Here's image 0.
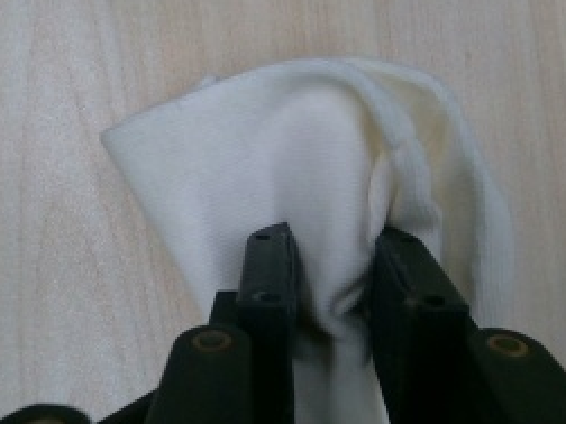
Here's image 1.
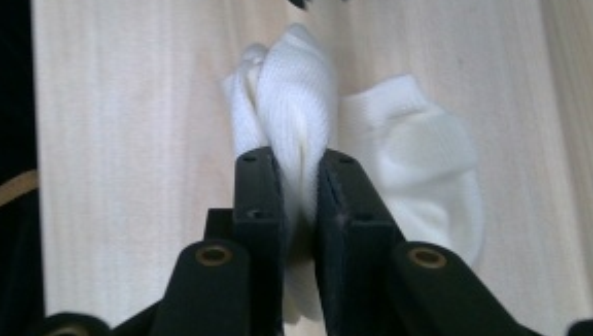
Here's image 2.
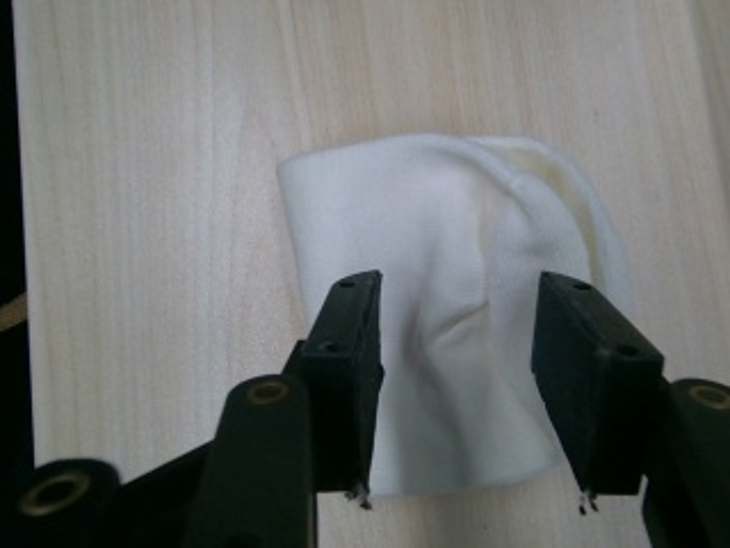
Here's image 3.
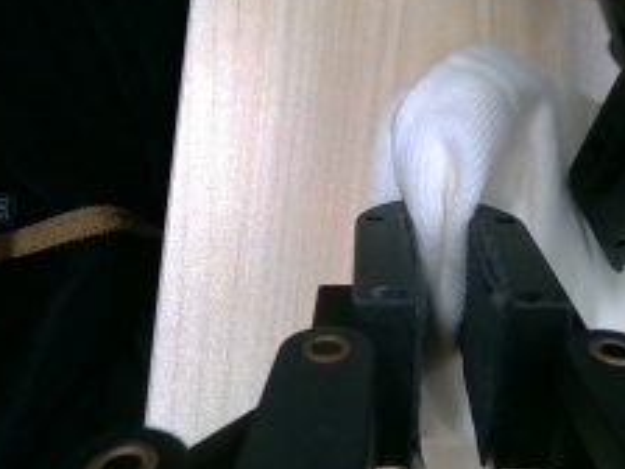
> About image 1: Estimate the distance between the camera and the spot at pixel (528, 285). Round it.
approx. 17cm
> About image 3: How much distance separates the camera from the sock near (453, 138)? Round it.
approx. 10cm
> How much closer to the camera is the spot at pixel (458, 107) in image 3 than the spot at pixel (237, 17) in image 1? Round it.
8cm
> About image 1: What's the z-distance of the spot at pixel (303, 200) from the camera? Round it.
approx. 9cm
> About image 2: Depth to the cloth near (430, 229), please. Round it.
approx. 12cm
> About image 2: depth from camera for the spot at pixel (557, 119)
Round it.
approx. 14cm
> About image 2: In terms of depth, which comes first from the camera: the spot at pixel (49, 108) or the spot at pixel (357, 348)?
the spot at pixel (357, 348)
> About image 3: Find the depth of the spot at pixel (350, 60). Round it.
approx. 17cm
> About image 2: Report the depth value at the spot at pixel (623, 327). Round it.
approx. 7cm
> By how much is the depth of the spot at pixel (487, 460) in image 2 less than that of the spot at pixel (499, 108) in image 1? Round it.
5cm
